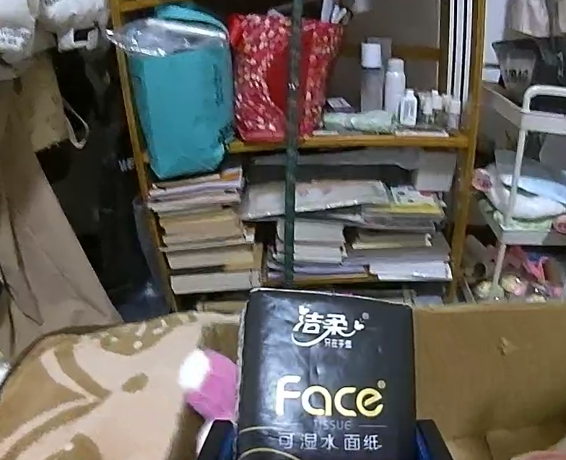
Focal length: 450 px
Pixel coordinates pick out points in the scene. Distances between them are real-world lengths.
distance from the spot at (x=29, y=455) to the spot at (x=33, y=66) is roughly 76 cm
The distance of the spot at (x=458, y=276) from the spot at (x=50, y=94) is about 98 cm.
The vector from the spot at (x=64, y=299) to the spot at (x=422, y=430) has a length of 97 cm.
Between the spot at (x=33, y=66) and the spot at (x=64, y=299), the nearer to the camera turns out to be the spot at (x=33, y=66).
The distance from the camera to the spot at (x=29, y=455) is 28 cm.
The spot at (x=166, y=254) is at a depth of 97 cm.
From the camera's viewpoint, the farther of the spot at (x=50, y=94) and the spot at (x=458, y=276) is the spot at (x=458, y=276).
